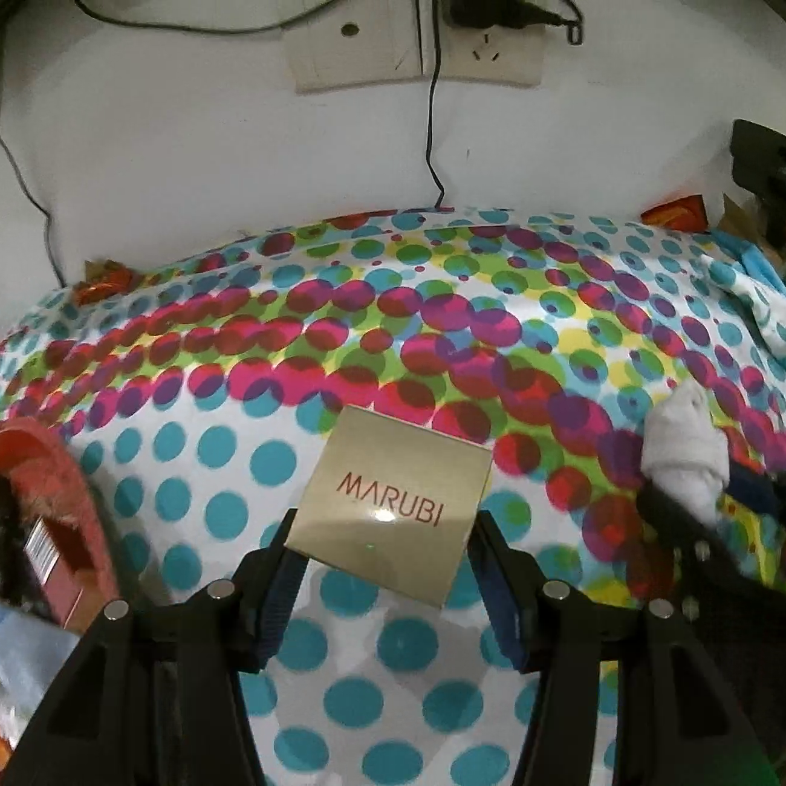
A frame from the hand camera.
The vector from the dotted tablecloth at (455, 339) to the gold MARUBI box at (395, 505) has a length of 13.4 cm.
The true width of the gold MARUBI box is 4.3 cm.
